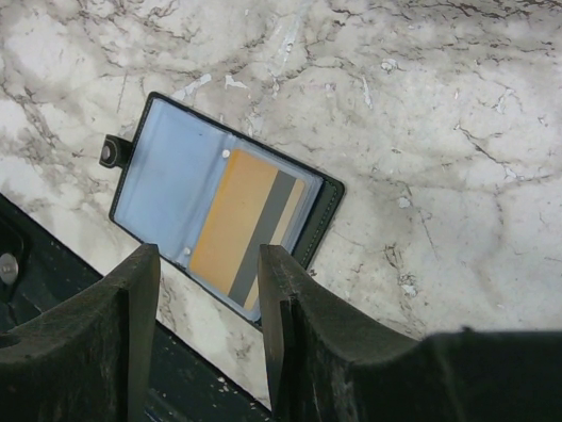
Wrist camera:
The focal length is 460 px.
Q1. How far is the gold card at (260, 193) displaced sideways from the gripper fingers? (Unit: cm)
A1. Approximately 2.5cm right.

Q2. I'd like the distance from the camera to the gold card. (Unit: cm)
A2. Depth: 27.4cm.

